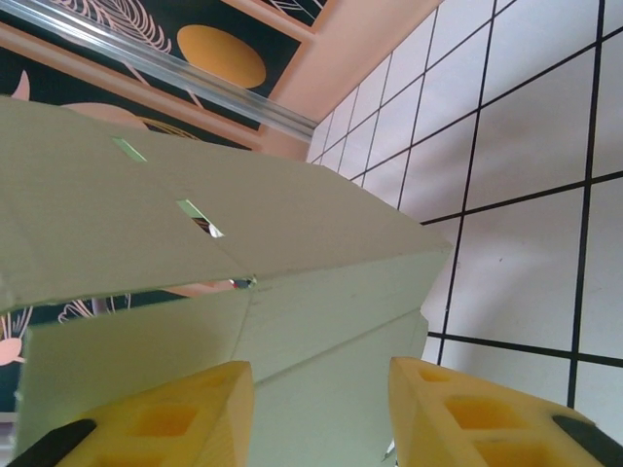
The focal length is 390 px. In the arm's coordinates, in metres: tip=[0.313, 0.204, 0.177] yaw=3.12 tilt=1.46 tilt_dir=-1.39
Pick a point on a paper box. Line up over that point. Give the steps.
Paper box: pixel (113, 209)
Spot straight below the gripper: right of the image
Error right in the image ~ 0.009 m (measured in the arm's xy plane; from this camera angle, the point appears left of the landing spot)
Error up in the image ~ 0.023 m
Image right, in the arm's axes = (cos(yaw), sin(yaw)) = (cos(3.12), sin(3.12)) = (-1.000, 0.022)
Image up, in the arm's axes = (-sin(yaw), cos(yaw)) = (-0.022, -1.000)
Move = error right * image right + error up * image up = 0.009 * (-1.000, 0.022) + 0.023 * (-0.022, -1.000) = (-0.010, -0.023) m
New position = tip + move = (0.313, 0.204) + (-0.010, -0.023) = (0.303, 0.181) m
Length of the move = sqrt((-0.010)**2 + (-0.023)**2) = 0.025 m
Lined up before moving (within 0.02 m)? 0.025 >= 0.02, so no
